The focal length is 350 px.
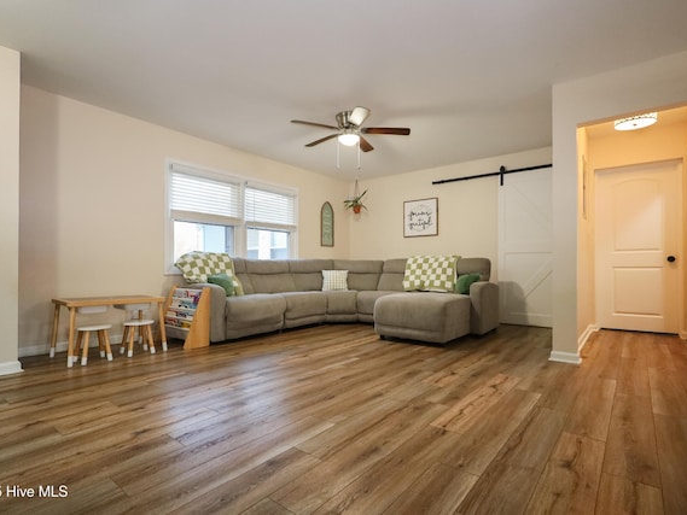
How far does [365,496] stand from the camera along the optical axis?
1.20m

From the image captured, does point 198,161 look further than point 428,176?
No

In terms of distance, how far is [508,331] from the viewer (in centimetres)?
440

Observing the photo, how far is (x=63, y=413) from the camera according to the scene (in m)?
1.86

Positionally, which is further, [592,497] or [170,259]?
[170,259]

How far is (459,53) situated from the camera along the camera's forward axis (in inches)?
101

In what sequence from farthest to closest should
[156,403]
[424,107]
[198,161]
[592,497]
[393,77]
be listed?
[198,161] > [424,107] > [393,77] > [156,403] > [592,497]

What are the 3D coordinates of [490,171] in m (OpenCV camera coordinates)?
(2.14, -1.25, 5.14)

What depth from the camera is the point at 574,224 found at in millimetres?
2938

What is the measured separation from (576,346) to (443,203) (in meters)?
3.17

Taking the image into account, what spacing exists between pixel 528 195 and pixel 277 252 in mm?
3736

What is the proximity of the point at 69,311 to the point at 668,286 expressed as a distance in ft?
20.1

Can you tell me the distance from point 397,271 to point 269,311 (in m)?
2.31

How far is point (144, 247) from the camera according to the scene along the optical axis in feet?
12.6

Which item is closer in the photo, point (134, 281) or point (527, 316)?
point (134, 281)

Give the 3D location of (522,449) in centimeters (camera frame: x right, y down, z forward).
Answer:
(77, 82, 152)

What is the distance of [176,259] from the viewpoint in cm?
416

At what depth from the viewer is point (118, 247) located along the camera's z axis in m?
3.66

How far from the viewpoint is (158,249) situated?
13.1ft

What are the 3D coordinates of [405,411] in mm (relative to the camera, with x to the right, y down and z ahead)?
(331, 832, 1904)

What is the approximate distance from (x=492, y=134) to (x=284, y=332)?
3.45 meters

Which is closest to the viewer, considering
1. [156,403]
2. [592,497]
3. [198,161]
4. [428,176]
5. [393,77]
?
[592,497]

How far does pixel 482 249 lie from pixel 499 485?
14.4 feet
